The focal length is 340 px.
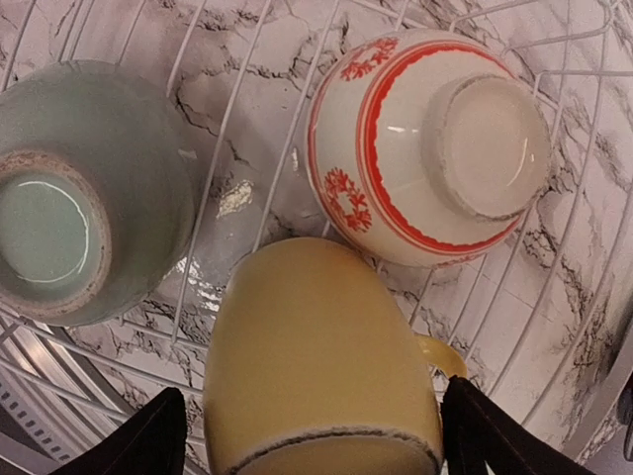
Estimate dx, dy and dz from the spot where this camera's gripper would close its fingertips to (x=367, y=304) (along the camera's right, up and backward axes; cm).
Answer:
(1.7, 3.1, -0.7)

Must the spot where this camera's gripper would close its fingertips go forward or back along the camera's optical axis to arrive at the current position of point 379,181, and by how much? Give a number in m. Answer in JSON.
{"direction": "forward", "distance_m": 0.018}

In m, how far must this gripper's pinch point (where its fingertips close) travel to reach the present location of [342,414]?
0.034

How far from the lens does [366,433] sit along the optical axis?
6.1 cm

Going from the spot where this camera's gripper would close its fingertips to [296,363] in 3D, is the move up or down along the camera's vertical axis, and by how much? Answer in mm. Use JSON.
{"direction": "up", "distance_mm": 21}

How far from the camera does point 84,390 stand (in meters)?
0.190

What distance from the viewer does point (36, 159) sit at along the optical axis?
69mm

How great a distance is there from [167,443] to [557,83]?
0.932 ft

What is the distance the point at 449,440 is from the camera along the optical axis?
7.8 cm

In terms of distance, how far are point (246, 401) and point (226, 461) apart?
15 millimetres

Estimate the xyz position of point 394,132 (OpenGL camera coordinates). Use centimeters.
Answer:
(2.8, 3.3, -10.5)

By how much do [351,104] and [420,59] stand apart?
0.030 meters

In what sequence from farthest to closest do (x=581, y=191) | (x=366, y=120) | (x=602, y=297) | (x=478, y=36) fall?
(x=602, y=297)
(x=581, y=191)
(x=478, y=36)
(x=366, y=120)

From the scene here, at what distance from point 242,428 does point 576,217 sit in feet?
0.843

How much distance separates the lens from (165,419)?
7.8 centimetres

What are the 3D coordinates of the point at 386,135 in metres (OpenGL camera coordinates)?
(0.025, 0.032, -0.106)

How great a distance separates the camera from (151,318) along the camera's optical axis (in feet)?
0.604

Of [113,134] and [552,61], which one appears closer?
[113,134]

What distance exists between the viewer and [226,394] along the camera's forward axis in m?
0.077

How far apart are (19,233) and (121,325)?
0.124 m

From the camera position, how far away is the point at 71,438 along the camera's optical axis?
0.650 ft

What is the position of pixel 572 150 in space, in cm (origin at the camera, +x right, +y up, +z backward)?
(18.8, 6.0, -18.7)

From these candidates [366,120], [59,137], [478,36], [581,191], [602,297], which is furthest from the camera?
[602,297]

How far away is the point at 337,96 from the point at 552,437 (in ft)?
1.295

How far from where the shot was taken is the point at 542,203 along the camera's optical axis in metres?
0.193

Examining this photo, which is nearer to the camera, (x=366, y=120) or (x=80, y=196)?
(x=80, y=196)

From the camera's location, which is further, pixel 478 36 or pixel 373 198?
pixel 478 36
